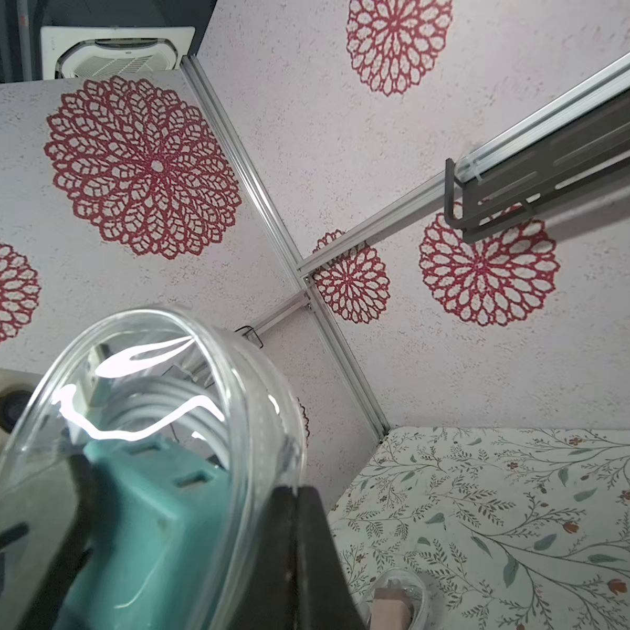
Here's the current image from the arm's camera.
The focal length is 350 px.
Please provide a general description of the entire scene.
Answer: A clear, rounded transparent container holding a teal object and a pale coiled item appears close to the camera, beside dark gripper parts. Behind it are pale walls decorated with red lace-like medallions and crossed by metal rails, one of which has a dark slotted rack attached. At the lower right is a surface with a leafy floral pattern, on which a small clear container holding a pinkish item is partly visible.
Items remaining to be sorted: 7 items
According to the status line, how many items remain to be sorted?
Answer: 7 items
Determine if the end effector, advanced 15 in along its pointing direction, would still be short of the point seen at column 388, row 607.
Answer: no
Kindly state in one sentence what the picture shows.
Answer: The picture shows a tilted close view of a clear container with a teal object inside, set against pale walls with red circular motifs and a floral-patterned surface.
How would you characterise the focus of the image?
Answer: The patterned background is reasonably sharp, while the objects nearest the camera appear softer.
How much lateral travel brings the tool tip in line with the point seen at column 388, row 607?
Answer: right by 4.3 in
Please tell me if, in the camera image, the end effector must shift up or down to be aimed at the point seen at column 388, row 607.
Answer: down
